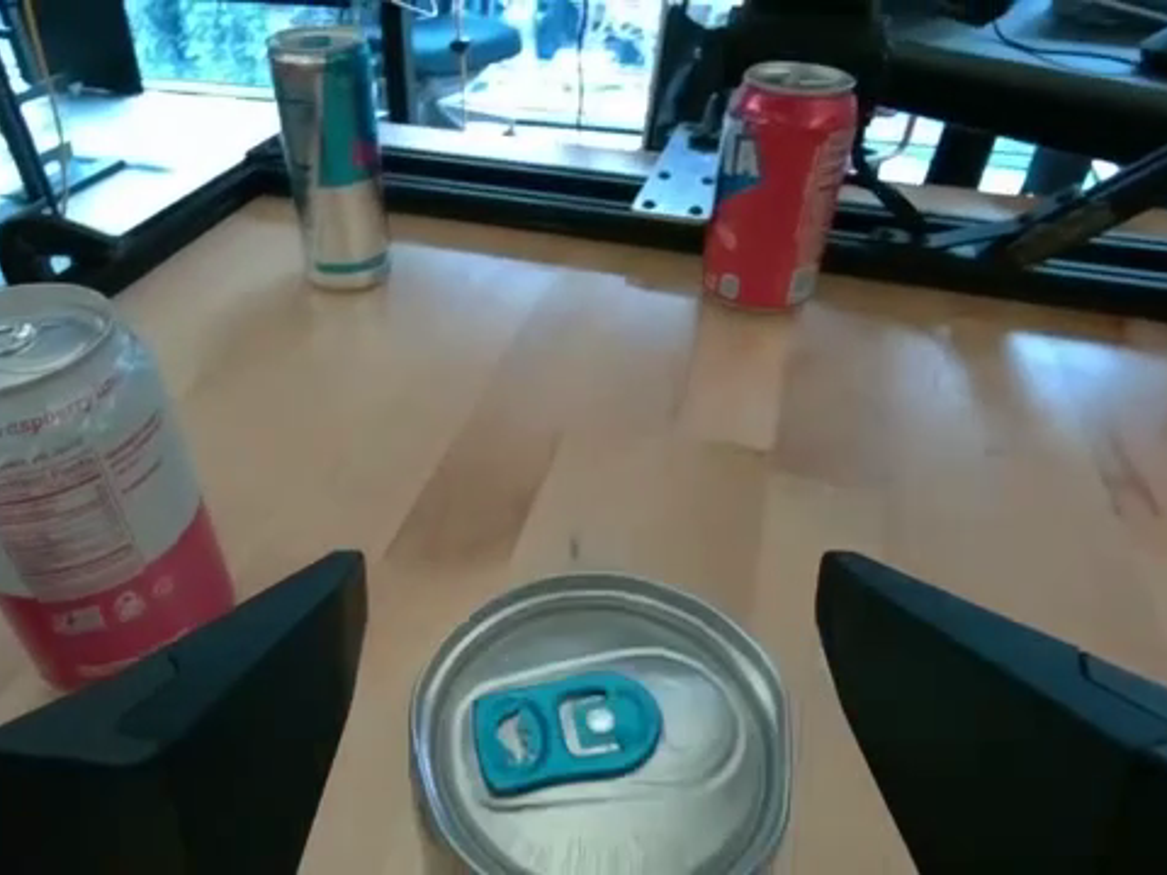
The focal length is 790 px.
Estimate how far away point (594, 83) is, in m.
3.146
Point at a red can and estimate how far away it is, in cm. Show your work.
Pixel: (791, 122)
Edges: (742, 307), (807, 63)
Size in pixels = √((807 - 742)² + (307 - 63)²) = 253 px
Real size ≈ 12.7 cm
Distance from the camera = focal length × real size / size in pixels = 790 × 12.7 / 253 = 39.7 cm
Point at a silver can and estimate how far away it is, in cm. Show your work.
Pixel: (322, 59)
Edges: (289, 163), (378, 151)
Size in pixels = √((378 - 289)² + (163 - 151)²) = 90 px
Real size ≈ 4.8 cm
Distance from the camera = focal length × real size / size in pixels = 790 × 4.8 / 90 = 42.1 cm
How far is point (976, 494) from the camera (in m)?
0.332
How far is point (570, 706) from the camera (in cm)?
24.2
